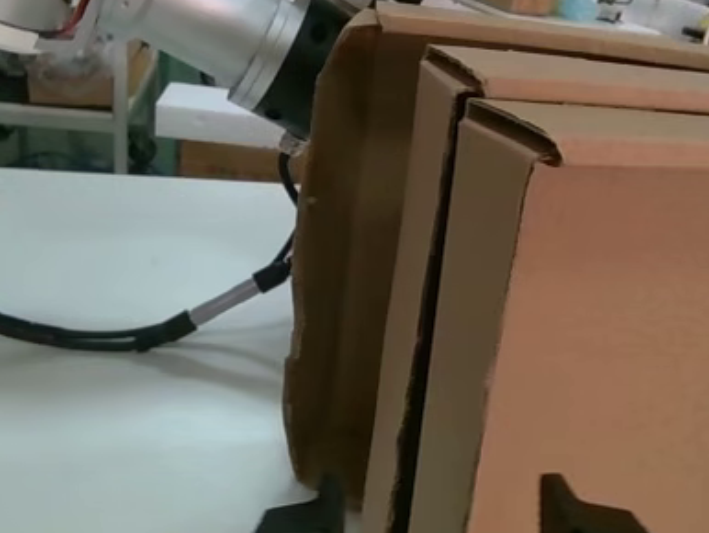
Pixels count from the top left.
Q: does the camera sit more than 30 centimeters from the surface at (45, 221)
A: yes
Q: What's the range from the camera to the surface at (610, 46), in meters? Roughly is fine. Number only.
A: 0.28
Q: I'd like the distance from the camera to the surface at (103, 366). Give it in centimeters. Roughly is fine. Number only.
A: 47
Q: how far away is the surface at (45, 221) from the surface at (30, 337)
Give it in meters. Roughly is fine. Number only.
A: 0.19
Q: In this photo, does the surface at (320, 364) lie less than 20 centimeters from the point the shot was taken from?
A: no
